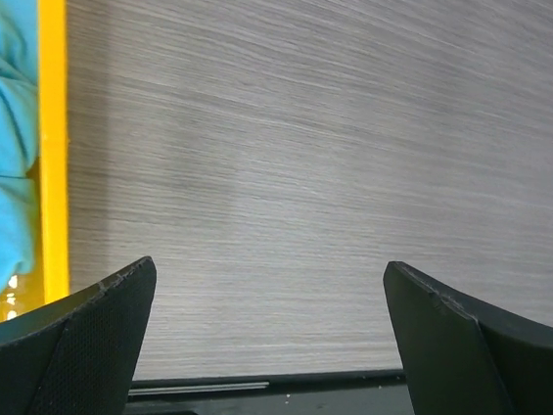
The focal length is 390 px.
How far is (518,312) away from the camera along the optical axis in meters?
0.46

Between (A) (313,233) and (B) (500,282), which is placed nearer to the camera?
(A) (313,233)

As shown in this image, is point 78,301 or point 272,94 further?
point 272,94

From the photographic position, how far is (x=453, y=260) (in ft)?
1.34

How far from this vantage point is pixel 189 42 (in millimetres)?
282

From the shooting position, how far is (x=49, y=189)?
0.687 ft

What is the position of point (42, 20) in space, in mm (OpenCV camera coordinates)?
(-119, -95, 199)

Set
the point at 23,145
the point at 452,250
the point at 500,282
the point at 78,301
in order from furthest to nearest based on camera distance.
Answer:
the point at 500,282, the point at 452,250, the point at 23,145, the point at 78,301

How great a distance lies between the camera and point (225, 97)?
0.975 feet

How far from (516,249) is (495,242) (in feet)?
0.12

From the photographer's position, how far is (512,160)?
1.365 ft

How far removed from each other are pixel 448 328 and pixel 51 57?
221 mm

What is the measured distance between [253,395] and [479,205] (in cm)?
30.3

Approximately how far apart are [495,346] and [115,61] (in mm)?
278

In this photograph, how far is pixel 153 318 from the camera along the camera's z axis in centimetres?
30.1

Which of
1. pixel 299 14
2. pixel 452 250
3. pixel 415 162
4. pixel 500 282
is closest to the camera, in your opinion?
pixel 299 14

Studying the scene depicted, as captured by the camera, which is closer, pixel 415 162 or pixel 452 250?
pixel 415 162

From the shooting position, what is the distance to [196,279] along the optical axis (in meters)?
0.31

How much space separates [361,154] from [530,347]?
0.961 ft

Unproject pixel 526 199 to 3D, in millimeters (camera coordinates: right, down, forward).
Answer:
(286, -10, 433)

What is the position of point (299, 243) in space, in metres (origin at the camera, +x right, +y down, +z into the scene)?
(0.021, 0.032, 0.338)

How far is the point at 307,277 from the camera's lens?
34.6cm

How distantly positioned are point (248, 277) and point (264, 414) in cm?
13.6
